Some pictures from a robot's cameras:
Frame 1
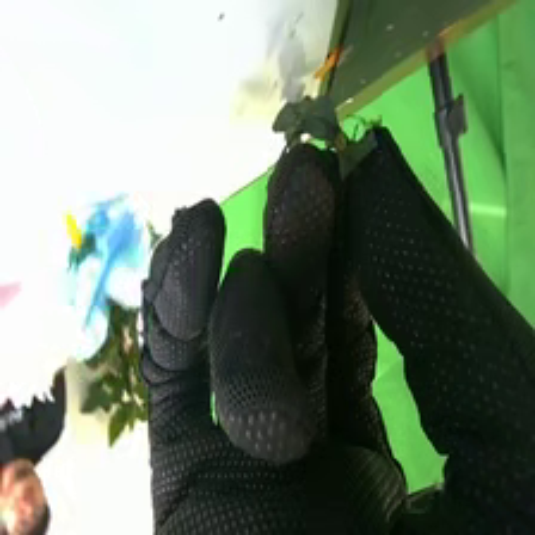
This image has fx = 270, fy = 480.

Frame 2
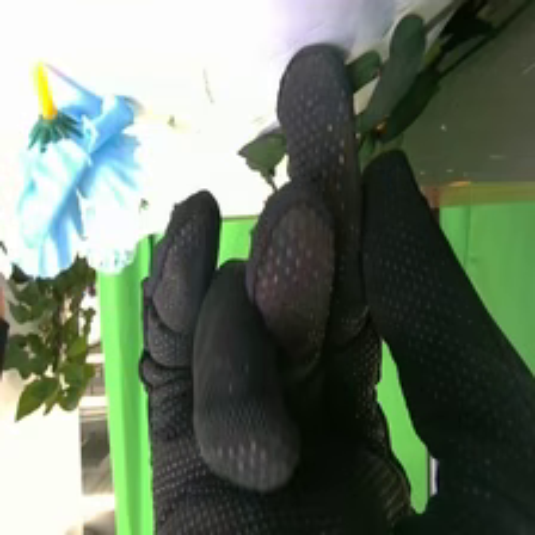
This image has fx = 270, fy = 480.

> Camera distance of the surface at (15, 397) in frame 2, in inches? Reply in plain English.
Around 95.8 in.
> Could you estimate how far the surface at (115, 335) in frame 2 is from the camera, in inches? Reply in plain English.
Estimated at 47.8 in.
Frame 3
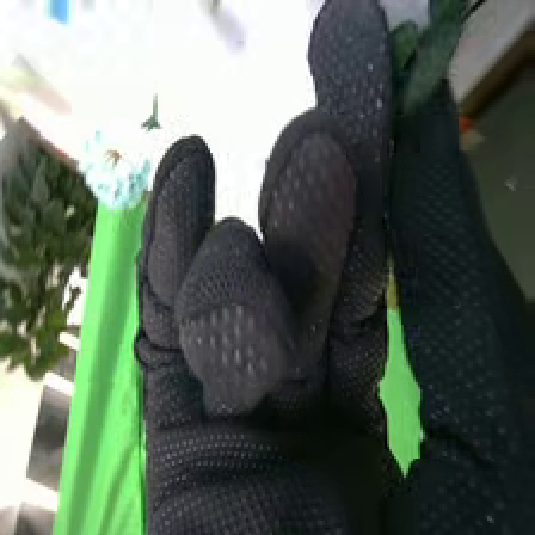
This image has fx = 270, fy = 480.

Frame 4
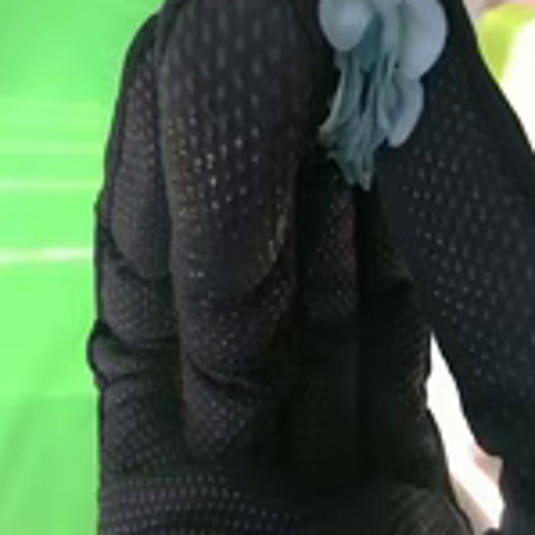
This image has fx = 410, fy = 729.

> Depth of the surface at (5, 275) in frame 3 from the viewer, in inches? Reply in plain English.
Approximately 90.6 in.
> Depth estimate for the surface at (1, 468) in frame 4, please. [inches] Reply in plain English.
39.1 in from the camera.
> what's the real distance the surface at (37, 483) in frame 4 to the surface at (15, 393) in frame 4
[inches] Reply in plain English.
I'd say 5.8 in.
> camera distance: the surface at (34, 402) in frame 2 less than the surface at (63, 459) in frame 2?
yes
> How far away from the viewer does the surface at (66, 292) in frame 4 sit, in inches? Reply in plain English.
Somewhere near 38.8 in.
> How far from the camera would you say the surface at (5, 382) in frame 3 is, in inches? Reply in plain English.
Depth: 102.8 in.
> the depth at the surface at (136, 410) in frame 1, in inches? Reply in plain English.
Maybe 112.5 in.
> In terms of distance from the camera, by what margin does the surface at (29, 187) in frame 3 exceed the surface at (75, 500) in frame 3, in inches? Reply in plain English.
Just about 43.0 in.
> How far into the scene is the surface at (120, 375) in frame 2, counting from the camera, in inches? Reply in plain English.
Estimated at 48.4 in.
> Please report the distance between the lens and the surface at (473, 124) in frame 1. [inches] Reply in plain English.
Close to 42.2 in.
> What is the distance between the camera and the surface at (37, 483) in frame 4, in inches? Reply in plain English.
The camera is 40.7 in from the surface at (37, 483) in frame 4.
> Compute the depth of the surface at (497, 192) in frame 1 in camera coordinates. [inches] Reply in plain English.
Roughly 42.9 in.
